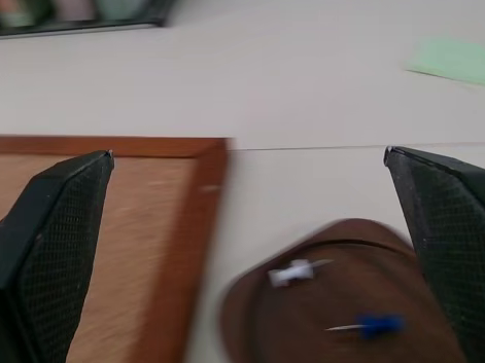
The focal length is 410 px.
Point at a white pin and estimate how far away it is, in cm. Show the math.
Pixel: (293, 271)
Edge pixels: (270, 279), (328, 261)
Span in pixels = √((328 − 270)² + (279 − 261)²) = 61 px
Physical span ≈ 2.6 cm
Depth = focal length × physical span / span in pixels = 410 × 2.6 / 61 = 17.5 cm
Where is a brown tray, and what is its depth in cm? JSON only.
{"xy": [348, 299], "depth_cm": 15.7}
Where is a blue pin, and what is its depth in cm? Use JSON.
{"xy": [370, 325], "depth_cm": 14.7}
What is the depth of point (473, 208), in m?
0.069
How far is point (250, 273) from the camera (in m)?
0.173
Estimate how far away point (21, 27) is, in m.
0.465
